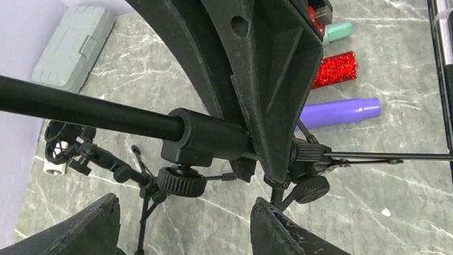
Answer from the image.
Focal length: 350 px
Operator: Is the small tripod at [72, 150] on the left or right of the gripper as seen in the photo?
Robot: left
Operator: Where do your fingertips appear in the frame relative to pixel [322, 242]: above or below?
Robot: above
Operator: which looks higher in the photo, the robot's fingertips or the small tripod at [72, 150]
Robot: the small tripod at [72, 150]
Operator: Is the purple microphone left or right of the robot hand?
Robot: right
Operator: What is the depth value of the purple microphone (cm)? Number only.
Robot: 45.7
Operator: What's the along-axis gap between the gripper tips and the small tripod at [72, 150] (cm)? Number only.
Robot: 19.0
